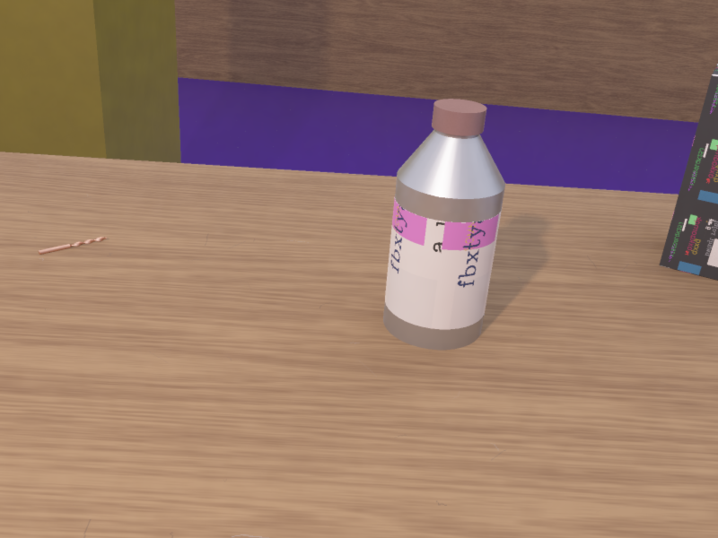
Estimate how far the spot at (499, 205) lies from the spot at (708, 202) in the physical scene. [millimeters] 216
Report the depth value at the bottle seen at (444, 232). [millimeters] 437
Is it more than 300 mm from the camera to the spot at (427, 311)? Yep.
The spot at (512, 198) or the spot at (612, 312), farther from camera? spot at (512, 198)
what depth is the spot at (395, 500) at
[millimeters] 356
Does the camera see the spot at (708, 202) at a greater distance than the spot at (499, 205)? Yep.
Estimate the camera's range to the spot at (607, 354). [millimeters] 482
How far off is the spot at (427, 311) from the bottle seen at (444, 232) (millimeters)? 53
